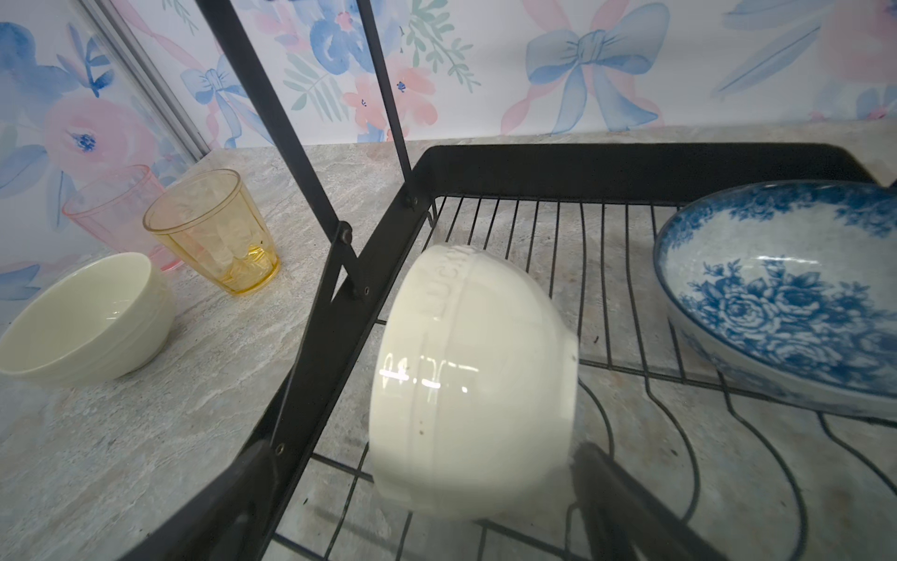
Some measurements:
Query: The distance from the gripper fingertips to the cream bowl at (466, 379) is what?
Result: 26 mm
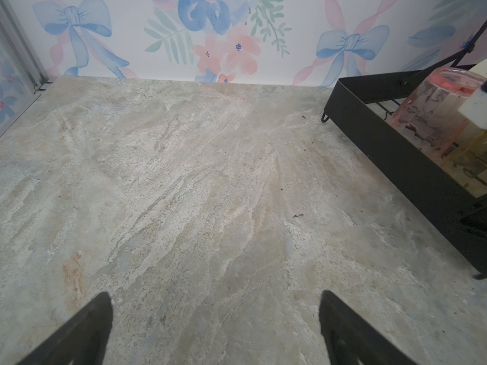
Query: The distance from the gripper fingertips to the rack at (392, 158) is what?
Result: 303 mm
